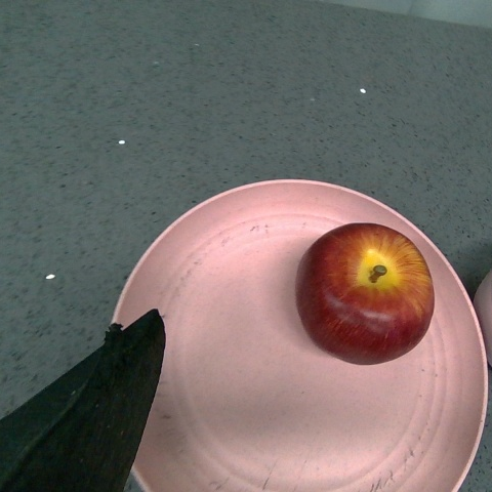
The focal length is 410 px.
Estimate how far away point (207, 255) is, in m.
0.271
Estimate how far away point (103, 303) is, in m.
0.256
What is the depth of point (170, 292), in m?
0.257
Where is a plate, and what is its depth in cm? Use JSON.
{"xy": [256, 410], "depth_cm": 23.9}
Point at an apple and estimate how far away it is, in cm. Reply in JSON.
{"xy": [366, 297], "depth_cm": 20.6}
